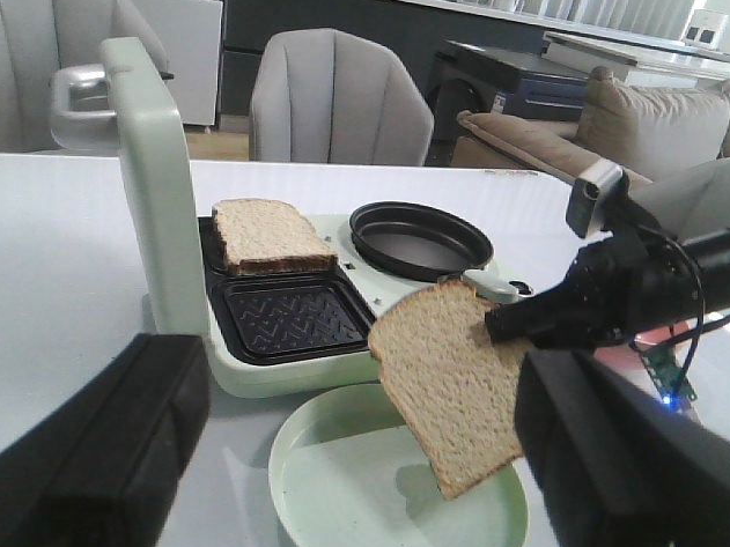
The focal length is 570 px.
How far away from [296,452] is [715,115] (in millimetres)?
2272

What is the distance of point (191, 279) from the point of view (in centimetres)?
35.0

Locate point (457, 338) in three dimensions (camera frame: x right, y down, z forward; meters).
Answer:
(0.065, 0.046, 0.402)

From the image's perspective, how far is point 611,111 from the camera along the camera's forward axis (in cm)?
189.3

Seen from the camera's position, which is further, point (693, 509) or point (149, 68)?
point (149, 68)

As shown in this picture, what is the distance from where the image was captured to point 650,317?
0.37 metres

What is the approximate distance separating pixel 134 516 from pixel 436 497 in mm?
377

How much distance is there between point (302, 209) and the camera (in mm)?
815

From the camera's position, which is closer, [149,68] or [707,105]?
[149,68]

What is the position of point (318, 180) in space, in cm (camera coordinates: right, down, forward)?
(-7.6, -15.2, 92.6)

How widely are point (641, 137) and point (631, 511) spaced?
2128 mm

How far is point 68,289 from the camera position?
1.824 feet

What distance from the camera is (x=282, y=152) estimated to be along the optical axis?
4.562 ft

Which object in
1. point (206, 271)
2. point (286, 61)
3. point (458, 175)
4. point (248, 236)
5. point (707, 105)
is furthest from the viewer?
point (707, 105)

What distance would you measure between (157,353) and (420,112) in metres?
1.40

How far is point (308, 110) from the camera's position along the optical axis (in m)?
1.42

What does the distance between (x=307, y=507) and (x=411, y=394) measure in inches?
4.05

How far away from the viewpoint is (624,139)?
190.7 centimetres

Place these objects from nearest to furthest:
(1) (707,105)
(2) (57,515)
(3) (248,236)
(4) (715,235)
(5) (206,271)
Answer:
(2) (57,515) → (4) (715,235) → (5) (206,271) → (3) (248,236) → (1) (707,105)

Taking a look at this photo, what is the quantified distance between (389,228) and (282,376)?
0.30m

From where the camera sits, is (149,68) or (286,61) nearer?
(149,68)

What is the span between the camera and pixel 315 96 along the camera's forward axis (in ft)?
4.67

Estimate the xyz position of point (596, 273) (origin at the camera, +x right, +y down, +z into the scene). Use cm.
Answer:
(14.9, 0.0, 36.7)
